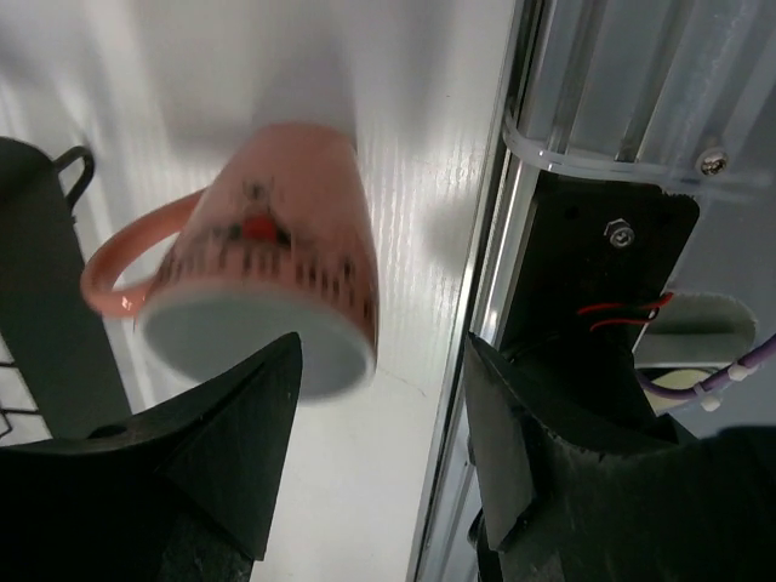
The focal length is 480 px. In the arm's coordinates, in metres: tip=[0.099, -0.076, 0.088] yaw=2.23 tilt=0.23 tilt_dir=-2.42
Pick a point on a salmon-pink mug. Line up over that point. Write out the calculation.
Salmon-pink mug: pixel (270, 257)
Spot straight below the gripper: (390, 219)
Gap right in the picture ≈ -0.027 m
Gap up in the picture ≈ 0.037 m, ignoring height (the point only appears below the landing spot because of the viewpoint)
Picture right, in the arm's axes = (cos(yaw), sin(yaw)) = (cos(2.23), sin(2.23)) = (-0.612, 0.790)
Picture up, in the arm's axes = (-sin(yaw), cos(yaw)) = (-0.790, -0.612)
Move = gap right × picture right + gap up × picture up = -0.027 × (-0.612, 0.790) + 0.037 × (-0.790, -0.612) = (-0.013, -0.044) m
New position = tip + move = (0.099, -0.076) + (-0.013, -0.044) = (0.086, -0.120) m
Distance to move = √((-0.013)² + (-0.044)²) = 0.046 m
Lined up already (within 0.02 m)? 0.046 ≥ 0.02, so no
